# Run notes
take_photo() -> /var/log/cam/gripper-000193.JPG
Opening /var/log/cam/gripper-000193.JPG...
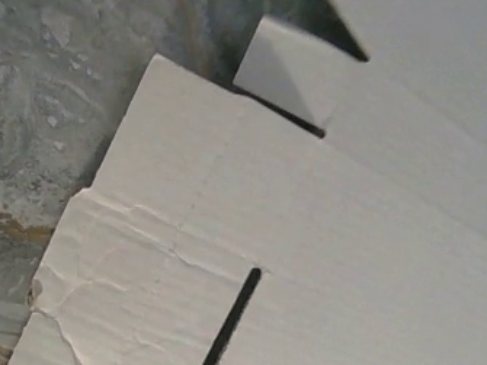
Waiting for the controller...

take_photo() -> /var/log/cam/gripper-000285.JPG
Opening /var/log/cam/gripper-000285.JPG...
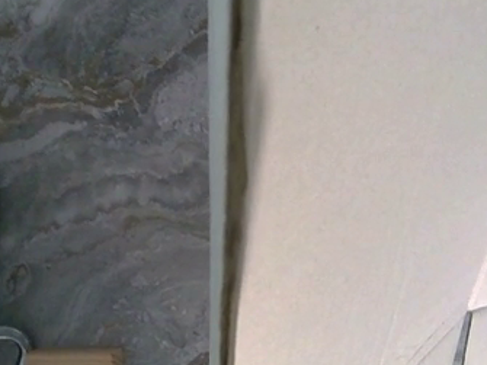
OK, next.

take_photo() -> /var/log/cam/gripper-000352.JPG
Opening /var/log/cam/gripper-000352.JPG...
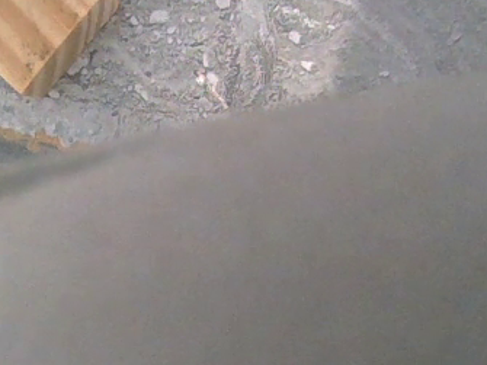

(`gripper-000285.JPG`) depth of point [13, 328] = 33.0 cm
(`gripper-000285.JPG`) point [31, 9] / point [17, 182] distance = 10.6 cm
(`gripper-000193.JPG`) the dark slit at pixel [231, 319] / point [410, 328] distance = 7.4 cm
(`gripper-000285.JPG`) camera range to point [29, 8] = 35.3 cm
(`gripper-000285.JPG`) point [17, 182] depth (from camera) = 35.0 cm
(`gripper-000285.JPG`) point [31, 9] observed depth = 35.2 cm
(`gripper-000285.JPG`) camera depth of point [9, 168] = 35.1 cm
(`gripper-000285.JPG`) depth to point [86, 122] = 33.8 cm
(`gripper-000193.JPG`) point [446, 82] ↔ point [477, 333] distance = 10.3 cm
